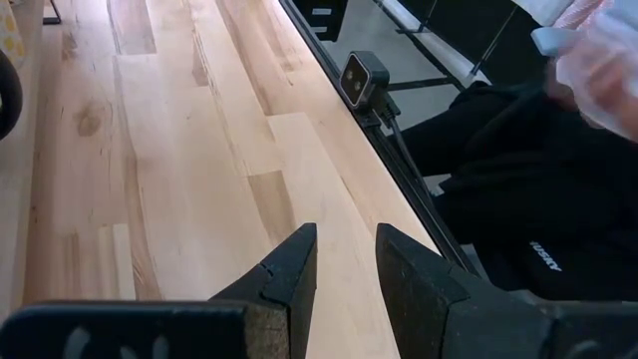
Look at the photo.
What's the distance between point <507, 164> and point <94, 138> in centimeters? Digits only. 71.4
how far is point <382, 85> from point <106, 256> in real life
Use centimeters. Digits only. 27.6
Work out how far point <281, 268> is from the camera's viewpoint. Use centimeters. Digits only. 7.2
